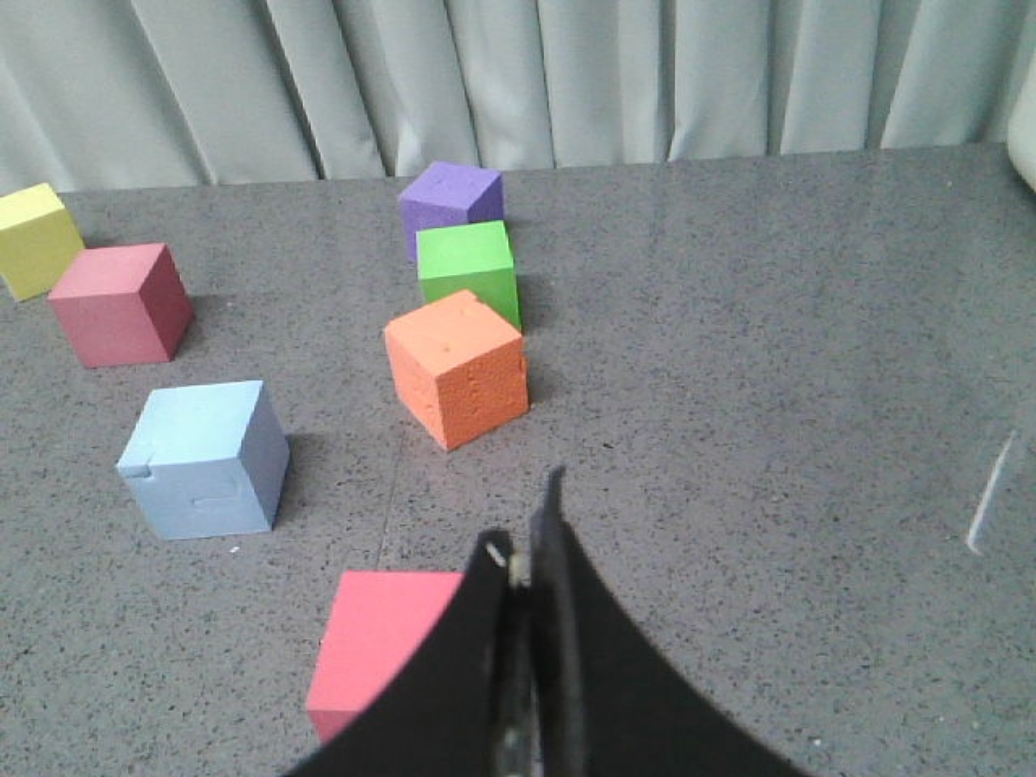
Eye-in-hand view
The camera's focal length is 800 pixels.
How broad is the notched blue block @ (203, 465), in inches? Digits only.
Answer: 3.7
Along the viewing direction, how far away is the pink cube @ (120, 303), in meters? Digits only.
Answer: 0.525
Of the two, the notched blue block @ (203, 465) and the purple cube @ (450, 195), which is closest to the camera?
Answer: notched blue block
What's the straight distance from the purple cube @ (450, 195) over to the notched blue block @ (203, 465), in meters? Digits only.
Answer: 0.282
